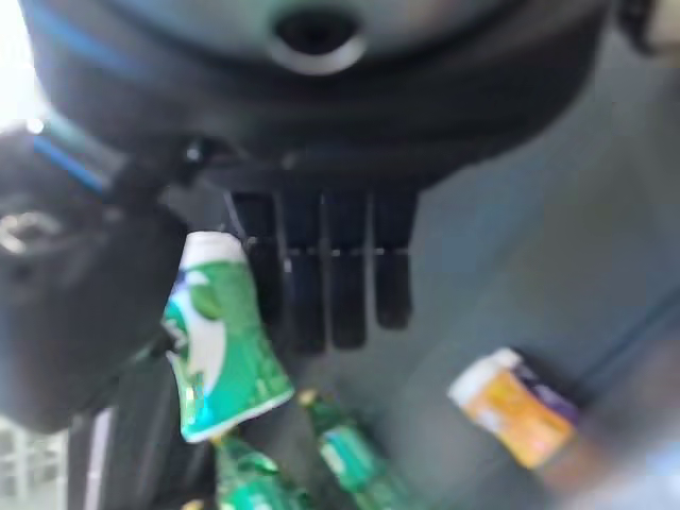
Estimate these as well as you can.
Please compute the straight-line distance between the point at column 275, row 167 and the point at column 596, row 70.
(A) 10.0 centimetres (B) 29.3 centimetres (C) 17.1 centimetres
B
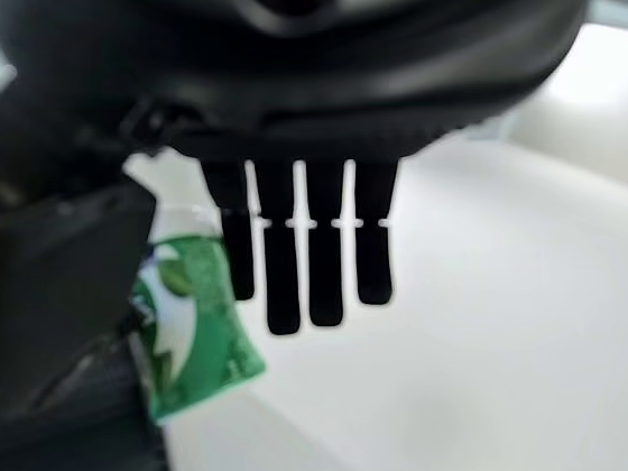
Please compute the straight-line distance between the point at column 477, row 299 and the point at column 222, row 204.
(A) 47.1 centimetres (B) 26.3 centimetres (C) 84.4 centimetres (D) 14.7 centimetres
C
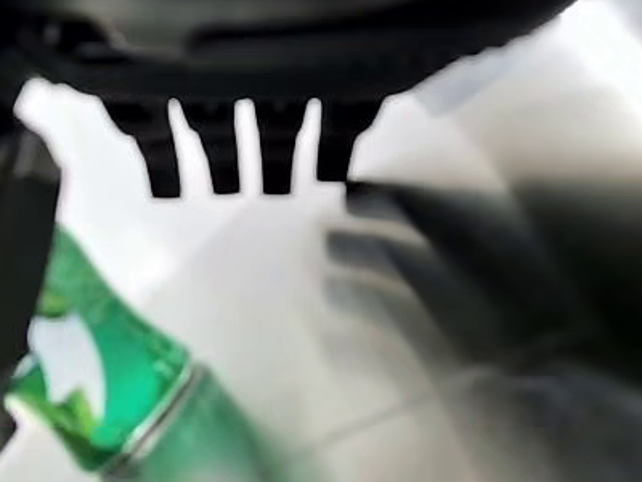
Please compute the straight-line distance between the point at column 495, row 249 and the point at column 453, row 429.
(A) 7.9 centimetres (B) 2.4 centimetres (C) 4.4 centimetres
C
